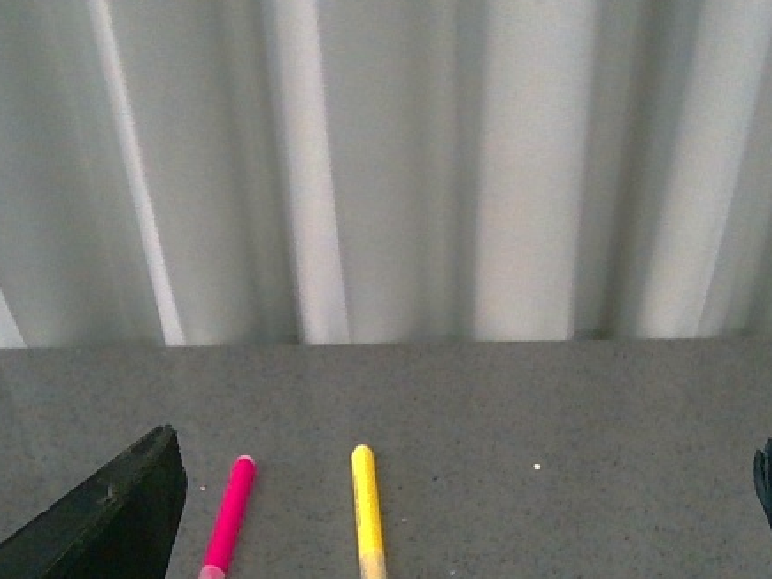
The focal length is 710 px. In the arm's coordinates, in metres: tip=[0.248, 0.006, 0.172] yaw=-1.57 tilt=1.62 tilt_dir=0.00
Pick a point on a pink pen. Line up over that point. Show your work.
Pink pen: pixel (218, 555)
Spot straight below the gripper: below the picture
Error right in the picture ≈ -0.128 m
Error up in the picture ≈ 0.231 m
Picture right, in the arm's axes = (cos(yaw), sin(yaw)) = (cos(-1.57), sin(-1.57)) = (0.001, -1.000)
Picture up, in the arm's axes = (-sin(yaw), cos(yaw)) = (1.000, 0.001)
Move = error right × picture right + error up × picture up = -0.128 × (0.001, -1.000) + 0.231 × (1.000, 0.001) = (0.231, 0.128) m
New position = tip + move = (0.248, 0.006) + (0.231, 0.128) = (0.479, 0.134) m
Distance to move = √(0.231² + 0.128²) = 0.264 m
Lined up before the move (within 0.02 m)? 0.264 ≥ 0.02, so no
